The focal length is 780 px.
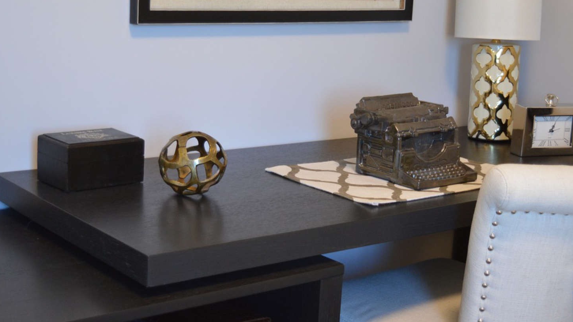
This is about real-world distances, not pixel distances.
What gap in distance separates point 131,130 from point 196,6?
0.99 feet

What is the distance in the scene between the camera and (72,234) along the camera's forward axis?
127 centimetres

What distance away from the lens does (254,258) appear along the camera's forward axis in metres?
1.18

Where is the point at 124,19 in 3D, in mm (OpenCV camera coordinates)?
(-334, -292, 1608)

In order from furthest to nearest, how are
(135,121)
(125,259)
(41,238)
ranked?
(135,121)
(41,238)
(125,259)

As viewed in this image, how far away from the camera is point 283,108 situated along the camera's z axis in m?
1.91

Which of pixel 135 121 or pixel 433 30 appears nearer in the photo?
pixel 135 121

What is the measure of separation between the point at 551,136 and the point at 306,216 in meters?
0.88

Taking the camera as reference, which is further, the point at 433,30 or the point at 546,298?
the point at 433,30

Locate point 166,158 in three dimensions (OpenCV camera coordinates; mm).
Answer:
(-215, -5, 1399)

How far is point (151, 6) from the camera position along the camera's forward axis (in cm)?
160

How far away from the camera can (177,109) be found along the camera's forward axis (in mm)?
1727

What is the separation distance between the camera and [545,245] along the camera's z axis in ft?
4.12

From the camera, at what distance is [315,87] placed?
1961 millimetres

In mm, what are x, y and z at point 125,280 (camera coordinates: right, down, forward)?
(-245, 181, 1181)

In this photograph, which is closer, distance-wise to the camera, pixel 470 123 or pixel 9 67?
pixel 9 67

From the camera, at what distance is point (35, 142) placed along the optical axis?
155 cm

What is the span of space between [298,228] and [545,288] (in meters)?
0.43

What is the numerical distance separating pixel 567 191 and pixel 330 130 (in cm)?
90

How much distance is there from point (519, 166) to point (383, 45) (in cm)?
94

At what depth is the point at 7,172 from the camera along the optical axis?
1.53 metres

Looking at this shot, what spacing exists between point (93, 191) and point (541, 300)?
0.81 m

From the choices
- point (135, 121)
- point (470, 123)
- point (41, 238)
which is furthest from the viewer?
point (470, 123)
